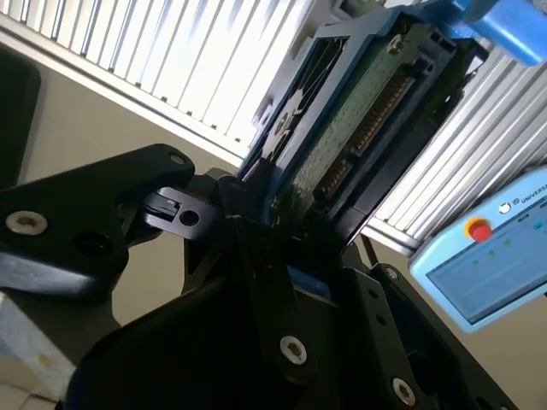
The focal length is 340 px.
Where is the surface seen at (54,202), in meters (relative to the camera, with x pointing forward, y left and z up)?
(0.075, 0.048, 0.000)

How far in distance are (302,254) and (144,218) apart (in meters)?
0.052

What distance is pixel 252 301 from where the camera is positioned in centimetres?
7.3

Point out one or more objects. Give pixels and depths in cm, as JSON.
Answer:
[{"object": "disk", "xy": [359, 112], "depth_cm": 10.6}, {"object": "light-blue pendant", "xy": [487, 266], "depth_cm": 55.0}]

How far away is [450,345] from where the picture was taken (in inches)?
3.70

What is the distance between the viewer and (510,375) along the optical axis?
6.681 feet

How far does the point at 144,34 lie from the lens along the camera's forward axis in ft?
1.494

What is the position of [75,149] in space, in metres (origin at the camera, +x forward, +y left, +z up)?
(1.416, 0.827, 0.225)

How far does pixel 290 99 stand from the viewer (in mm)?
173

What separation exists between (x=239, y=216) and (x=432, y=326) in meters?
0.066

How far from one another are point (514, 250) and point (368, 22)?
1.855 ft

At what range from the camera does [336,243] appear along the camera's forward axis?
113 mm

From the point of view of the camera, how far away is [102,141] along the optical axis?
54.77 inches

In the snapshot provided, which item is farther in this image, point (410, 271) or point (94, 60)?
point (410, 271)

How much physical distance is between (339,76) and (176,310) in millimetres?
97

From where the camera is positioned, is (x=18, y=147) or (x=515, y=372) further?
(x=515, y=372)

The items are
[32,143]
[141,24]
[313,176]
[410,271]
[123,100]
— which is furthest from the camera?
[32,143]

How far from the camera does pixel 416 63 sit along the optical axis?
9.4cm
